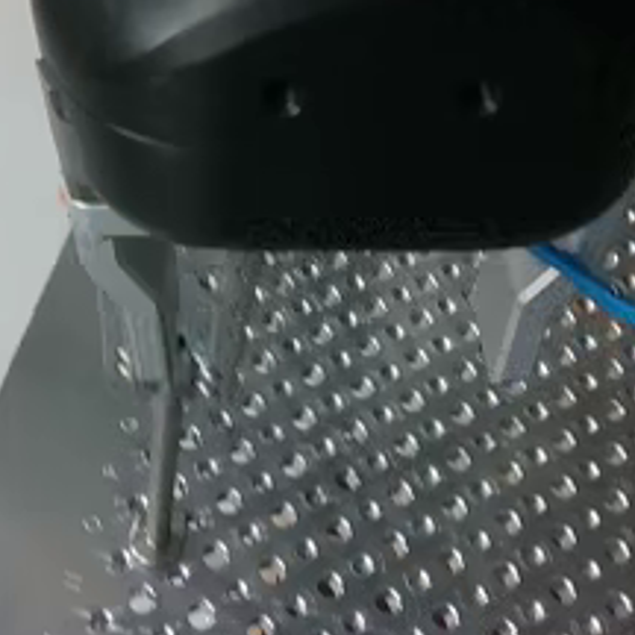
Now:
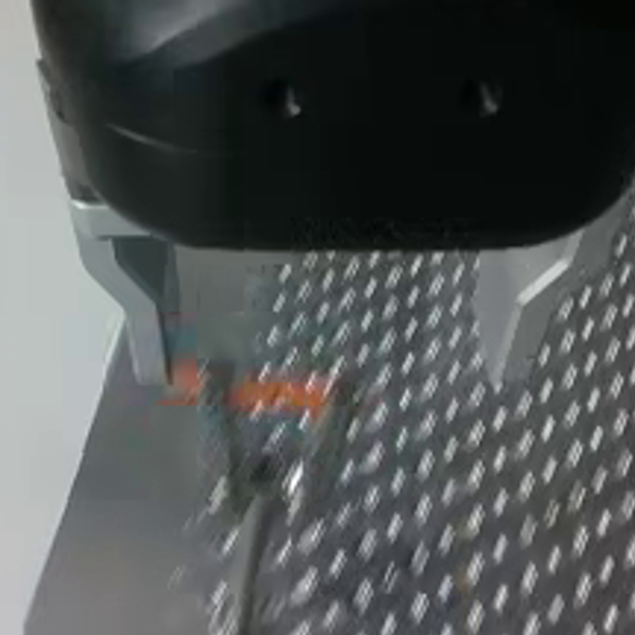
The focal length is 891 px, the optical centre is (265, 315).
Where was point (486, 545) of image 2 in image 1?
[465, 539]
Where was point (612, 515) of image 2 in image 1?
[599, 517]
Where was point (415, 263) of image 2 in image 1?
hidden
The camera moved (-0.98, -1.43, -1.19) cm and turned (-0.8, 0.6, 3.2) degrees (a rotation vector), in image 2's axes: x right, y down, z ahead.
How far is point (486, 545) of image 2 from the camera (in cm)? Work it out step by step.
Match in image 1: (465, 539)
Lens distortion: small
With the camera's turn undone = (465, 539) rotated by (0.8, -0.6, -3.2) degrees = (466, 514)
Shift in y = 514 − 545 = -31 px
Pixels from centre = 514 − 315 = 199 px
Depth = (focal length × move down − pixels from centre × move ahead) ÷ shift = (891 × (-1.43) − 199 × (-1.19)) ÷ (-31) = (-1274.13 − (-236.81)) ÷ (-31) = -1037.32 ÷ (-31) = 33.5 cm
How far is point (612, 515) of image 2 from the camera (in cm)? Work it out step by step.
Match in image 1: (599, 517)
Lens distortion: small
With the camera's turn undone = (599, 517) rotated by (0.8, -0.6, -3.2) degrees = (598, 485)
Shift in y = 485 − 515 = -30 px
Pixels from centre = 485 − 315 = 170 px
Depth = (focal length × move down − pixels from centre × move ahead) ÷ shift = (891 × (-1.43) − 170 × (-1.19)) ÷ (-30) = (-1274.13 − (-202.3)) ÷ (-30) = -1071.83 ÷ (-30) = 35.7 cm
